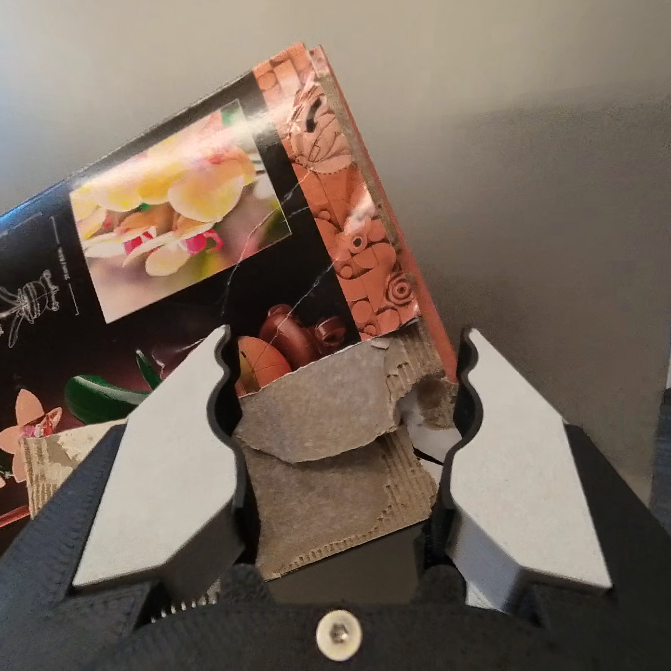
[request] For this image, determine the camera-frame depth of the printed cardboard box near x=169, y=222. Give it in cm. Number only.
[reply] 16.3
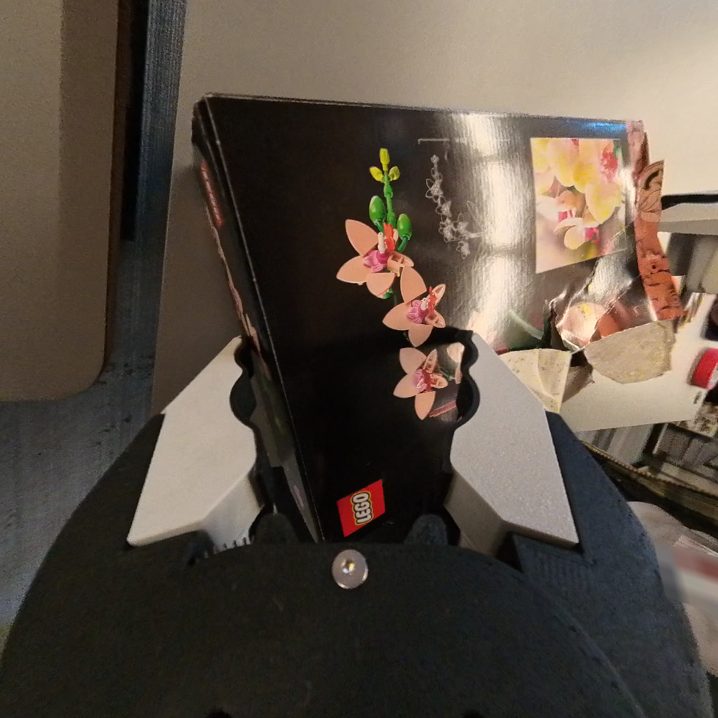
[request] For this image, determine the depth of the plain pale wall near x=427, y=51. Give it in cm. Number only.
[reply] 17.2
